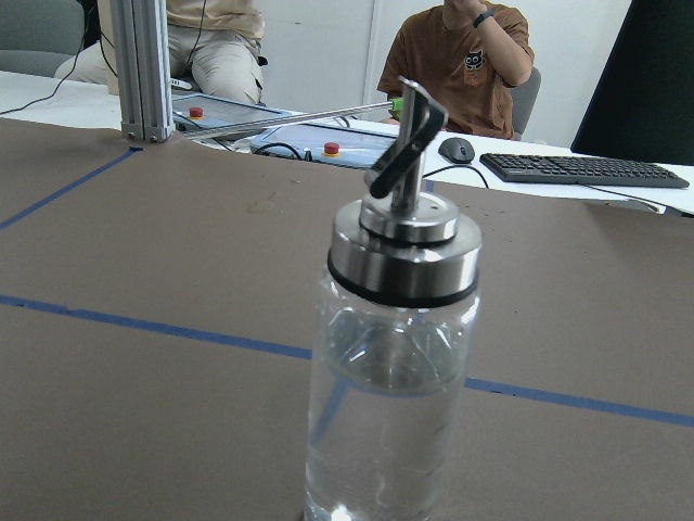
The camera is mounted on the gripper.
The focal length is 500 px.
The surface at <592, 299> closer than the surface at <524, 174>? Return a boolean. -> True
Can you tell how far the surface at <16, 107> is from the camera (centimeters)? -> It's 113.9cm away.
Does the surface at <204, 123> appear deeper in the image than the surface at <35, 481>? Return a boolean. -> True
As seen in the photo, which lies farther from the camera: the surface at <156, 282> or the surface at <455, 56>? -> The more distant is the surface at <455, 56>.
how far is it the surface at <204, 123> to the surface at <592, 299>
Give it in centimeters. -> approx 86.7cm
